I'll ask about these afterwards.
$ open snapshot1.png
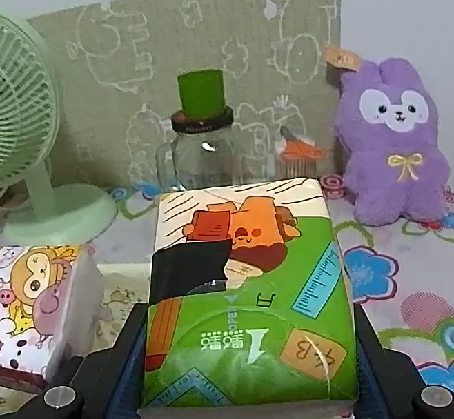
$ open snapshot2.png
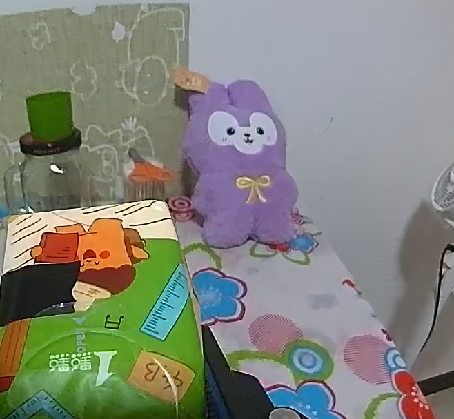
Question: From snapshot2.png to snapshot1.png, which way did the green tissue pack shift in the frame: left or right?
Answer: Right.

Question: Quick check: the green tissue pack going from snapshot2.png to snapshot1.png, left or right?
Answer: Right.

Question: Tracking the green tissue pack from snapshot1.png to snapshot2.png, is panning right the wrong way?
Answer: Yes.

